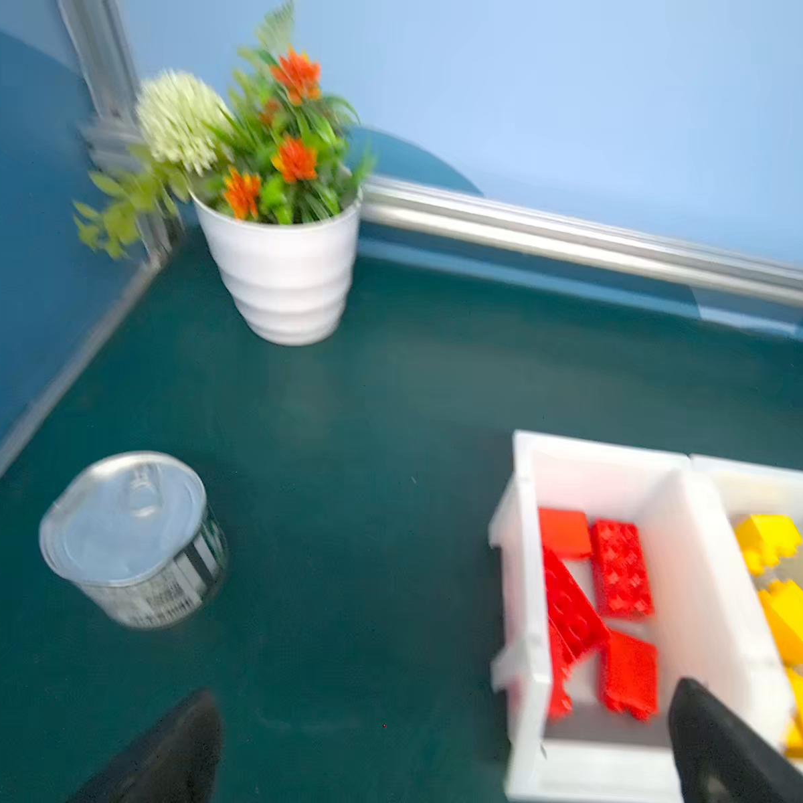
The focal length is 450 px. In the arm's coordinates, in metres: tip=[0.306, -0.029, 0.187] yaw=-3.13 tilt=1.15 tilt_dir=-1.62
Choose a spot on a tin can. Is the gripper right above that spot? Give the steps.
Tin can: at (135, 539)
Where the gripper would land: (393, 771)
Gap right in the image: about -0.136 m
Gap up in the image: about 0.084 m
Image right, in the arm's axes = (cos(yaw), sin(yaw)) = (cos(-3.13), sin(-3.13)) = (-1.000, -0.012)
Image up, in the arm's axes = (-sin(yaw), cos(yaw)) = (0.012, -1.000)
Move = gap right * image right + gap up * image up = -0.136 * (-1.000, -0.012) + 0.084 * (0.012, -1.000) = (0.137, -0.082) m
Target = tip + move = (0.306, -0.029) + (0.137, -0.082) = (0.443, -0.111) m
Distance to move = sqrt(0.137^2 + (-0.082)^2) = 0.160 m
Lined up (within 0.02 m)? 0.160 >= 0.02, so no
